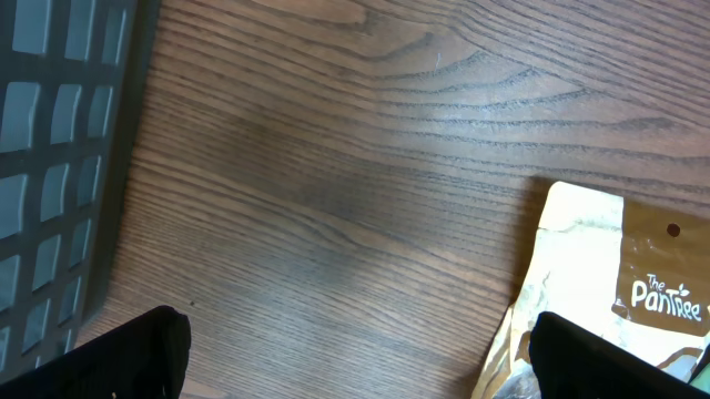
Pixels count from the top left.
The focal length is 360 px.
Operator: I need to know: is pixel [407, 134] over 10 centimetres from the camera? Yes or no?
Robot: yes
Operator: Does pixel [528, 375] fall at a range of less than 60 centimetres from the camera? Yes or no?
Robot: yes
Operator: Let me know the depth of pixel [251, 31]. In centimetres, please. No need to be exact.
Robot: 21 centimetres
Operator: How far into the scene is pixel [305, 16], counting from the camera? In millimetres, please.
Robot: 209 millimetres
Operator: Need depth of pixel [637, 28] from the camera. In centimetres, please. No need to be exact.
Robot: 20 centimetres
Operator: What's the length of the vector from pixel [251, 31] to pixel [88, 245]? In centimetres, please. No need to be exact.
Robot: 15 centimetres
